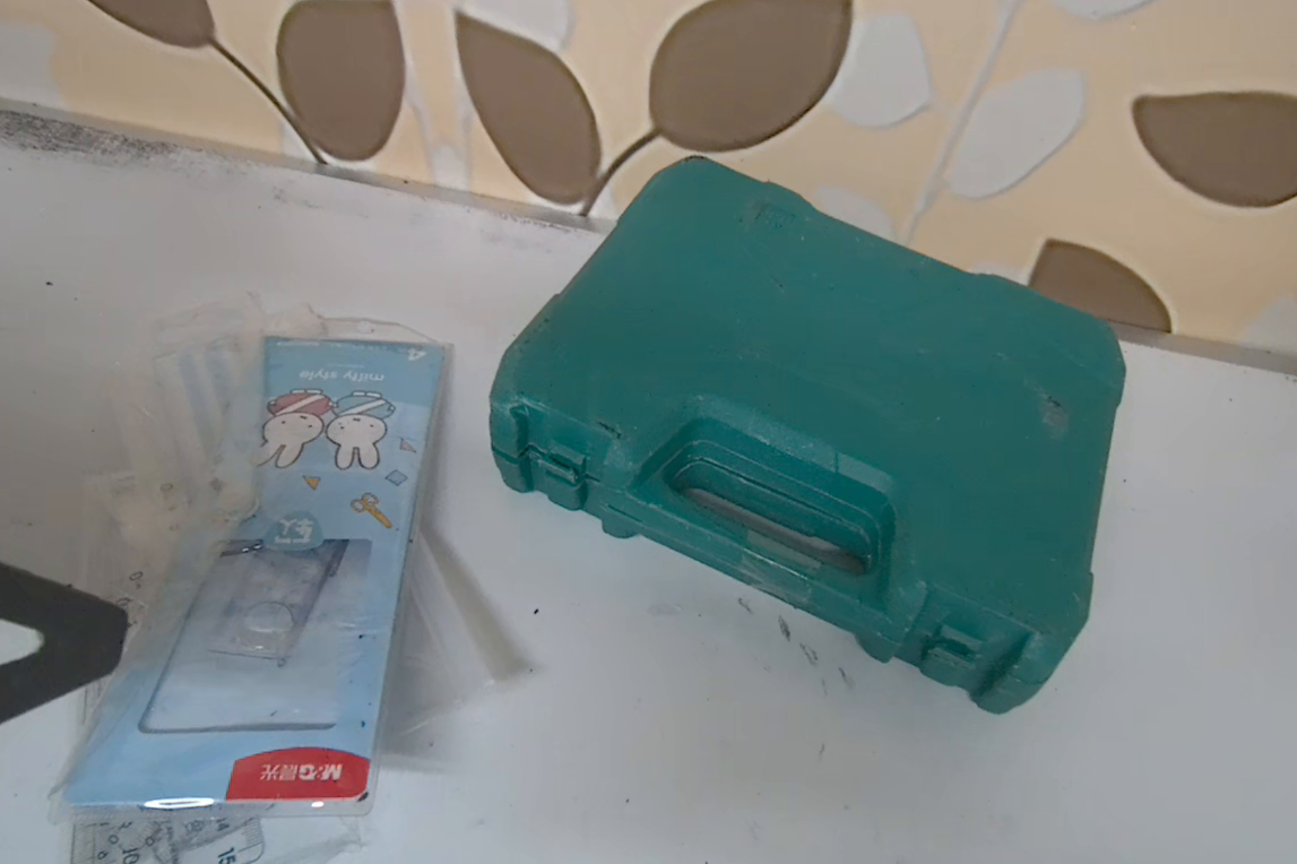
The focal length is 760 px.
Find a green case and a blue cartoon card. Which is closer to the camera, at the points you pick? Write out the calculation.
Green case: pixel (822, 407), depth ~ 30.8 cm
Blue cartoon card: pixel (241, 705), depth ~ 27.0 cm
Depths: 27.0 < 30.8
Closer to the camera: blue cartoon card
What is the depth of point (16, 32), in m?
0.405
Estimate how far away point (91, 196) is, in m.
0.396
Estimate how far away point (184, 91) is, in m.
0.421
